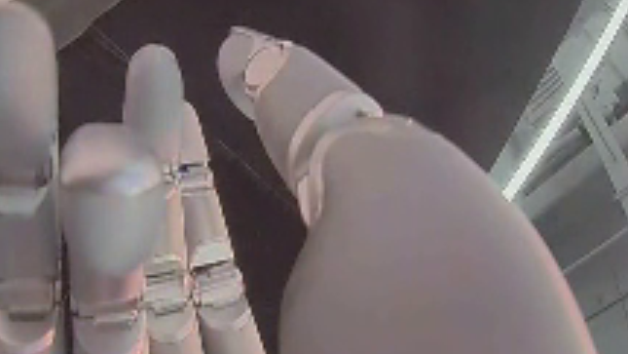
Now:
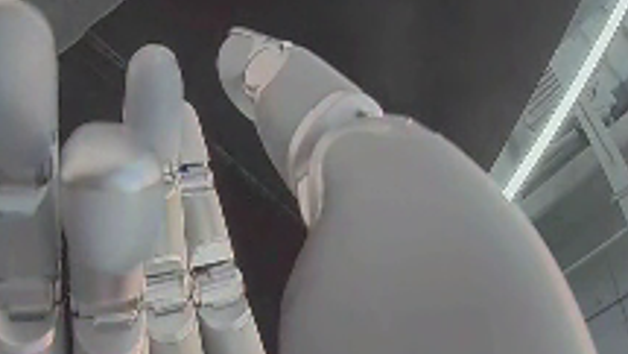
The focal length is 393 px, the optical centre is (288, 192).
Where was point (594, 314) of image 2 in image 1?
[594, 313]
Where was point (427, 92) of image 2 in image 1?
[430, 88]
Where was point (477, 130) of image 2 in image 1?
[478, 129]
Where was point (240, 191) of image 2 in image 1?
[242, 189]
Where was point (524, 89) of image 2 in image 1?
[526, 86]
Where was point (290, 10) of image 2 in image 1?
[293, 5]
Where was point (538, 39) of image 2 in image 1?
[541, 36]
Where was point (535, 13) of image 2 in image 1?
[538, 10]
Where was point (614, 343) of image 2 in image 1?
[615, 342]
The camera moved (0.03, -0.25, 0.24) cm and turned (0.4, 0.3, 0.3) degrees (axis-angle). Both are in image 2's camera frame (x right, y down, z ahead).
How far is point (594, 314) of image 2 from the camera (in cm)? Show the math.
Same point in image 1: (594, 313)
Lens distortion: too large to triangulate
Depth by eye: about 222.9 cm
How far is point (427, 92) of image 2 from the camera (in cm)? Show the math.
Same point in image 1: (430, 88)
Lens distortion: too large to triangulate
Depth by eye: about 115.9 cm
